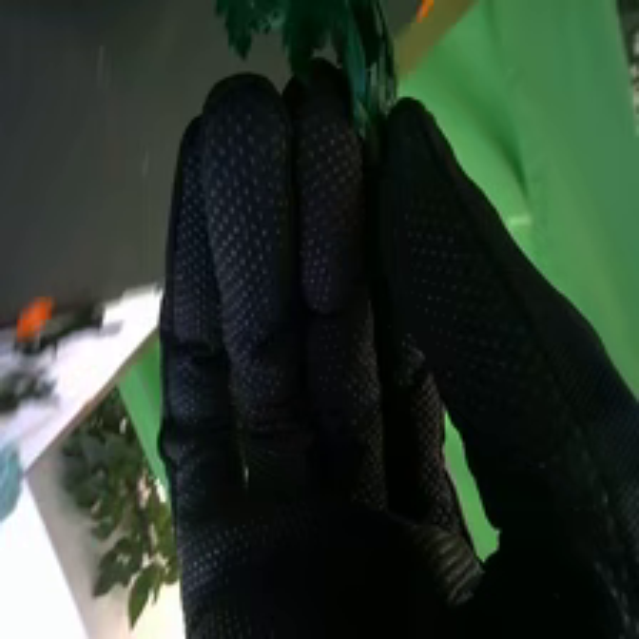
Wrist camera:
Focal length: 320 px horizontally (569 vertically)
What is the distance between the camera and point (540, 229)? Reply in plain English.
Measured from the camera, point (540, 229) is 1.144 meters away.
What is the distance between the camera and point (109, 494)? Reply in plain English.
Measured from the camera, point (109, 494) is 2.741 meters away.
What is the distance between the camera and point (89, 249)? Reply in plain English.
Measured from the camera, point (89, 249) is 0.190 meters away.
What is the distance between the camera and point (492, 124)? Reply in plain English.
Measured from the camera, point (492, 124) is 1.153 meters away.
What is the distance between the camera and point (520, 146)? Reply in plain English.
Measured from the camera, point (520, 146) is 1.136 meters away.
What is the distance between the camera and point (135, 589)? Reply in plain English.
Measured from the camera, point (135, 589) is 2.766 meters away.
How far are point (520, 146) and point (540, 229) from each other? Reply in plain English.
The 3D distance between point (520, 146) and point (540, 229) comes to 0.181 meters.
